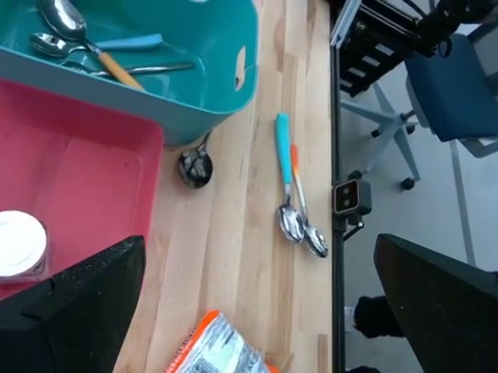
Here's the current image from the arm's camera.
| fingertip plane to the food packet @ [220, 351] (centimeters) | 16.0 |
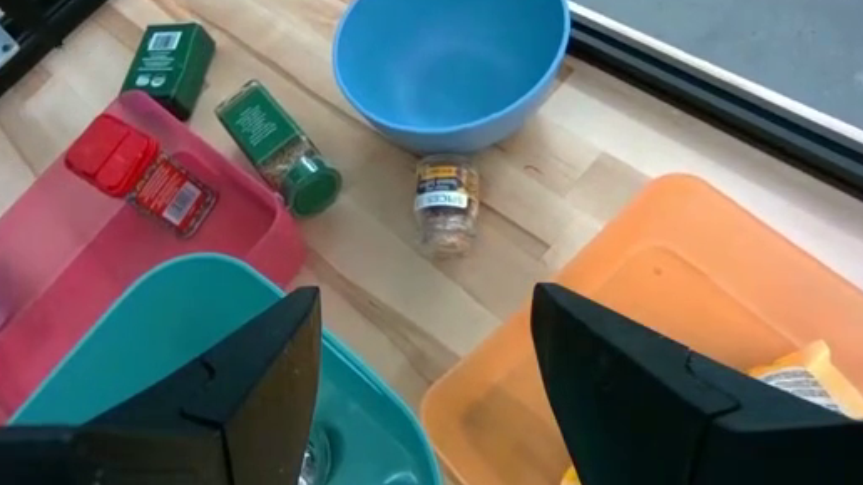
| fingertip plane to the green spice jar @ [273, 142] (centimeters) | 27.8 |
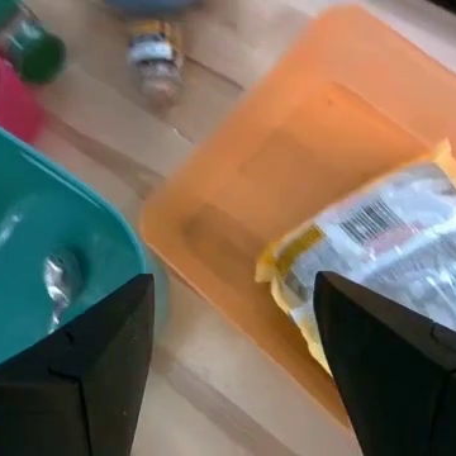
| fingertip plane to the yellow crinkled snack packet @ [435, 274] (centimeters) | 9.8 |
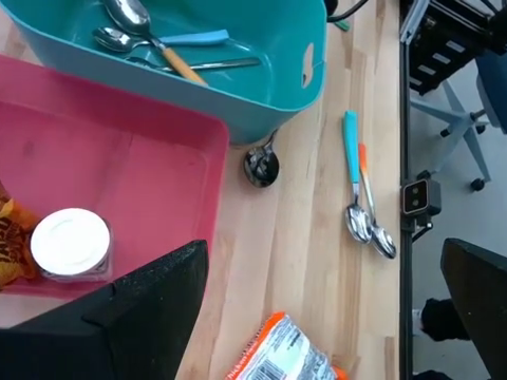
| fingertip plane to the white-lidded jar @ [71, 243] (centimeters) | 9.7 |
